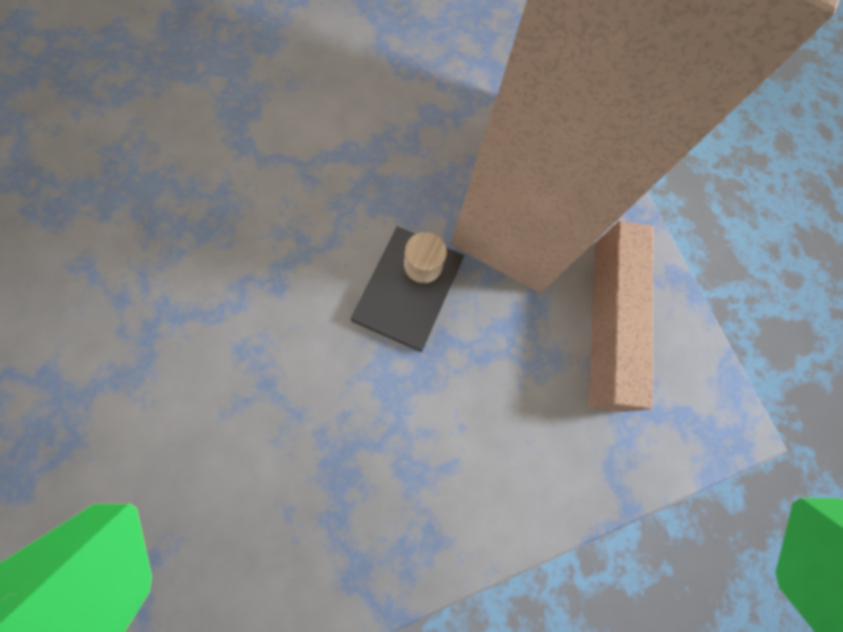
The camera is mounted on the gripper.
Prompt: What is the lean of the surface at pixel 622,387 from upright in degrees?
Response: 88

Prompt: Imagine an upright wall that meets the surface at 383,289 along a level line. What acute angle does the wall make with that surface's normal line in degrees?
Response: 0

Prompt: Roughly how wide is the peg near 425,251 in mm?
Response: 24

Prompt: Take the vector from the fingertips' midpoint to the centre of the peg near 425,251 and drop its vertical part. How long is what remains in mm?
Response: 121

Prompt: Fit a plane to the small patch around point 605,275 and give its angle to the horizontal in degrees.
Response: 90

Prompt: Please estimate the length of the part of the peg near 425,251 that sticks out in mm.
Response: 22

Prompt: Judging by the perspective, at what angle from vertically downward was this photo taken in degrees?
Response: 15

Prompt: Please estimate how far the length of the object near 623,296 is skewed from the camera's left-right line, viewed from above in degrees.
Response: 82

